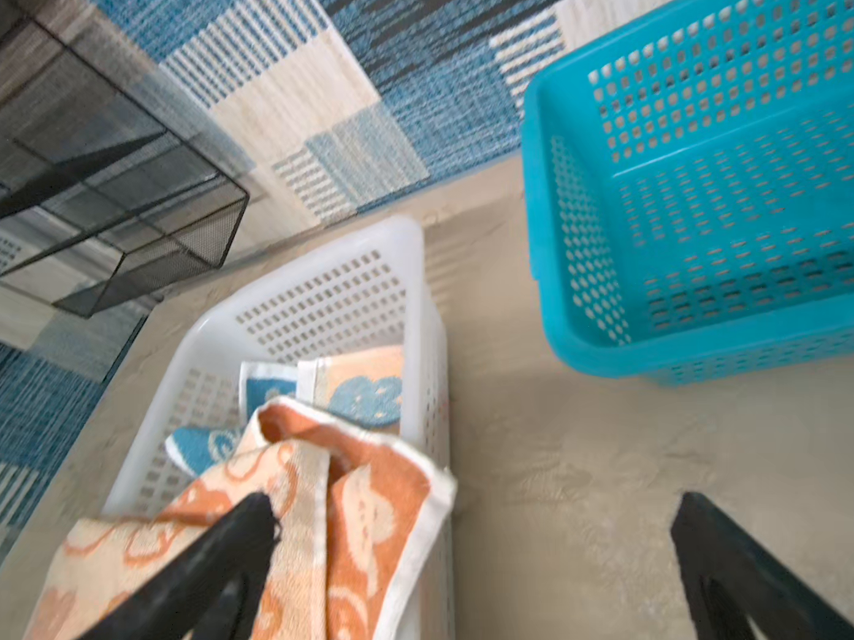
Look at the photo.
Q: To slide the teal basket near x=797, y=157 toward the centre of the photo, which side of it should I push, right or left?
[1] right
[2] left
A: [1] right
Q: Which vertical line of a 3x3 composition grid lies farther from the teal basket near x=797, y=157: left or right?
[1] right
[2] left
A: [2] left
